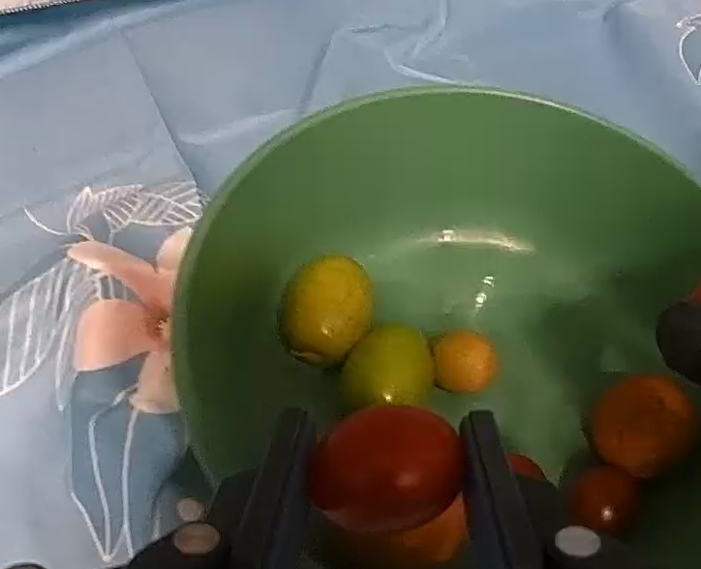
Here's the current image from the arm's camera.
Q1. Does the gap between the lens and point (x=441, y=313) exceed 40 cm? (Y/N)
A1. N.

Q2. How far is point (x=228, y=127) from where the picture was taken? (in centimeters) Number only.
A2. 32.1

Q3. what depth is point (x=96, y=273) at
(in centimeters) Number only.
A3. 22.1

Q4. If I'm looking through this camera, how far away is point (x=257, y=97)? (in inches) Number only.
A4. 13.4

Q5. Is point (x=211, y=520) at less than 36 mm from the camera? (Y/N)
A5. N.

